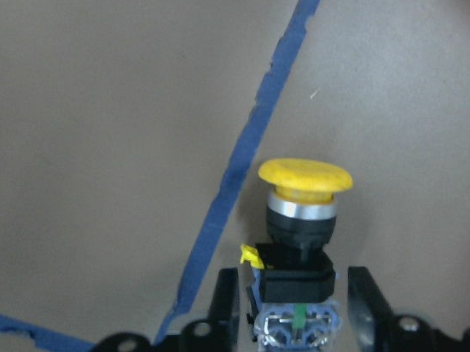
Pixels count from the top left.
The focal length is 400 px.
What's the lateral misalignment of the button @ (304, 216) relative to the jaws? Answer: My estimate is 4 mm to the right.
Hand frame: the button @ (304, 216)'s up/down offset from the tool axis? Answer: 31 mm up.
